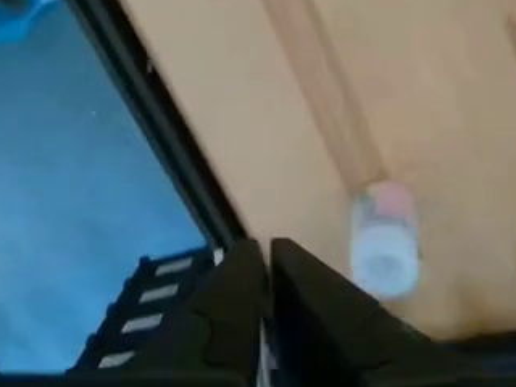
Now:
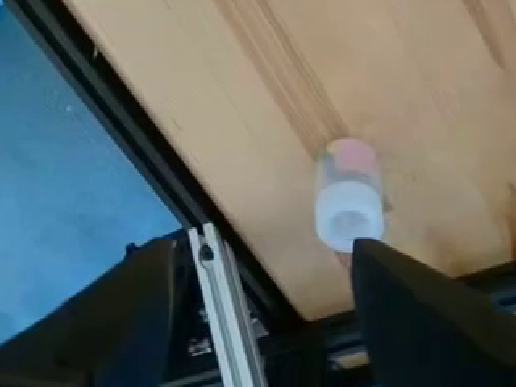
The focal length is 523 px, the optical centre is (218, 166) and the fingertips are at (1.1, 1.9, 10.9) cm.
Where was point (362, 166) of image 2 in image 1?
[400, 212]
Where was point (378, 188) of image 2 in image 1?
[414, 235]
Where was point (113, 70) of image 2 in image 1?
[163, 83]
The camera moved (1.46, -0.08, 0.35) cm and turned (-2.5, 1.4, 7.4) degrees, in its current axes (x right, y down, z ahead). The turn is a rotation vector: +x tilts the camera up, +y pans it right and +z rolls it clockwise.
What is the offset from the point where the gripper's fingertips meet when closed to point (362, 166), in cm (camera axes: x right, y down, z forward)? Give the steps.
Match in image 1: (400, 212)
Lens distortion: small
Corrected for the turn = (400, 212) rotated by (2.5, -1.4, -7.4) degrees = (388, 166)
Shift in x = 388 - 362 = 26 px
Pixels from centre = 388 - 218 = 170 px
Depth = (focal length · move right - pixels from centre · move ahead) / shift = (523 · 1.46 - 170 · 0.35) / 26 = (763.58 - 59.5) / 26 = 704.08 / 26 = 27.1 cm
Right of the camera = (x - centre x) · depth / focal length = (362 - 218) · 27.1 / 523 = 7.5 cm
Down from the camera = (y - centre y) · depth / focal length = (166 - 166) · 27.1 / 523 = 0.0 cm
Offset = (right, down, depth) - fingertips = (7.5, 0.0, 27.1) - (1.1, 1.9, 10.9) = (6.4, -1.9, 16.2) cm
Between the fingers? no
